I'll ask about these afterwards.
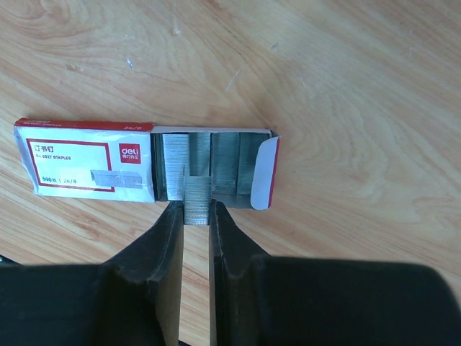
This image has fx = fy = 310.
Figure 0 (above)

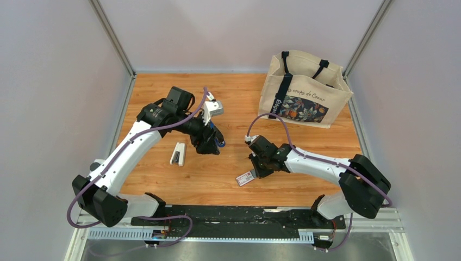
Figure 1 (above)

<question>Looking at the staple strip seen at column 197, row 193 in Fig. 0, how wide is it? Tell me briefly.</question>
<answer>It's about 1.3 centimeters across.</answer>
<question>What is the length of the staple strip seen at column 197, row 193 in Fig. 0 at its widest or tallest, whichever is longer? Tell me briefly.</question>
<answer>That's around 2.3 centimeters.</answer>
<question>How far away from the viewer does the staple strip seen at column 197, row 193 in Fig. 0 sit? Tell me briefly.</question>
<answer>Depth: 14.5 centimeters.</answer>
